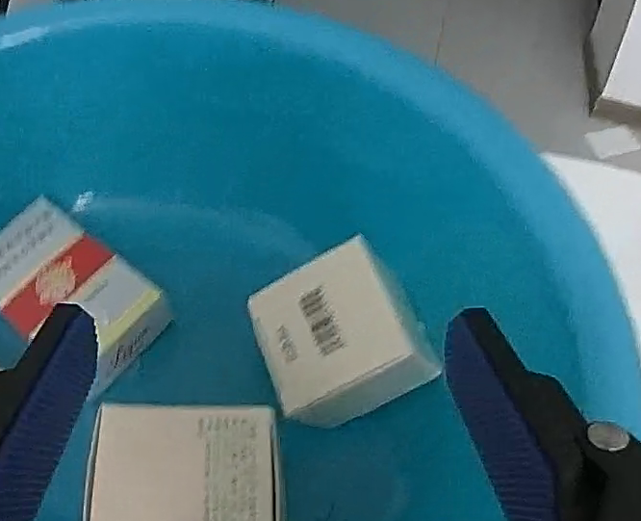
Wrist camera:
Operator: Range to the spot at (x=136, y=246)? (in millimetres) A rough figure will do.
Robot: About 279 millimetres.
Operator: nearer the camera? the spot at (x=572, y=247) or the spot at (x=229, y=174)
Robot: The spot at (x=572, y=247).
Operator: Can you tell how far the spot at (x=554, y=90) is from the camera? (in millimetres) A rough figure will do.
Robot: About 1483 millimetres.
